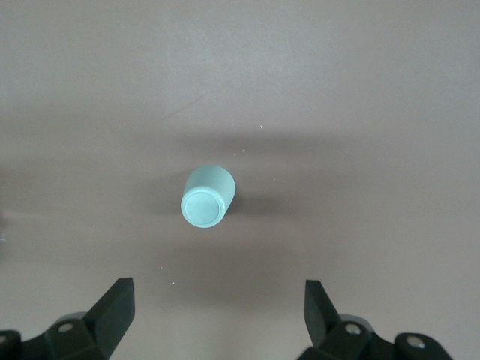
Q: How far is the mint-green cup at pixel (x=208, y=197) from where the picture was taken, in centimetres?
A: 35.9 cm.
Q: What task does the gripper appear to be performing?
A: The open gripper appears to be approaching a cup-like object, possibly in order to pick it up.
Q: How far to the side of the end effector does the mint-green cup at pixel (x=208, y=197) lie, in centimetres?
A: 2.9 cm to the left.
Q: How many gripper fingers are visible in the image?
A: There are two gripper fingers visible.
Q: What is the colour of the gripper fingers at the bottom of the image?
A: Black
